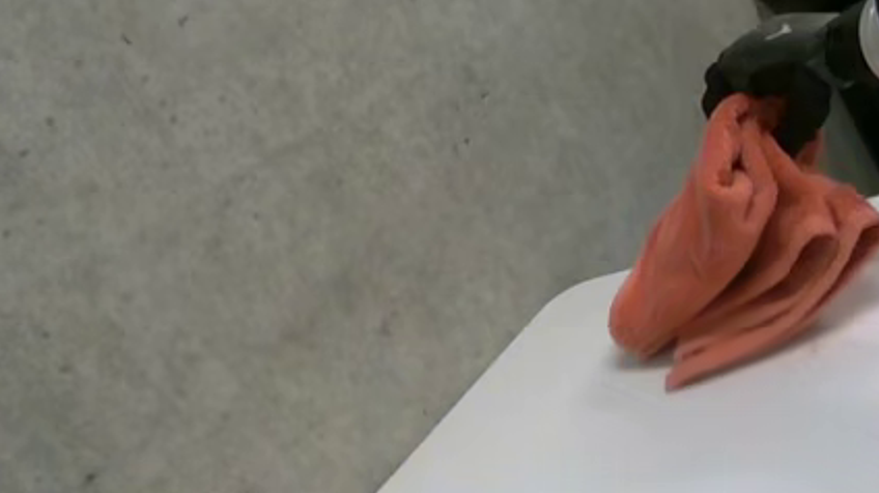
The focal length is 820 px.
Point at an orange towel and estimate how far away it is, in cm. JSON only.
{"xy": [761, 235], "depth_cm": 59.0}
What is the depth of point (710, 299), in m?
0.62
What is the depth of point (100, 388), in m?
0.58
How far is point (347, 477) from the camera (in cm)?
70.6
